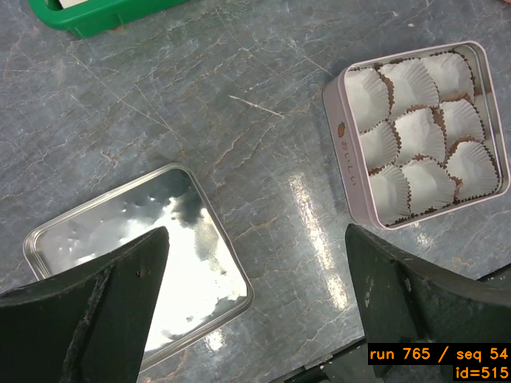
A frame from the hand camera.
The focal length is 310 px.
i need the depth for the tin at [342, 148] That's 36.3 cm.
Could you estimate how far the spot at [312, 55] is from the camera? It's about 37.3 cm away.
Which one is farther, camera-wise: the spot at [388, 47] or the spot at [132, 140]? The spot at [388, 47], by depth.
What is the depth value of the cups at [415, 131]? 38.2 cm from the camera.
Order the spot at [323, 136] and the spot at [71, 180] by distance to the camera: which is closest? The spot at [71, 180] is in front.
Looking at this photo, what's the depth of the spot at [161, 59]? 34.0 cm.
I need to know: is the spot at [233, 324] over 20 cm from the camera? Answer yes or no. yes
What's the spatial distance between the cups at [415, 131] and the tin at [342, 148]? Somewhere around 10.0 cm.
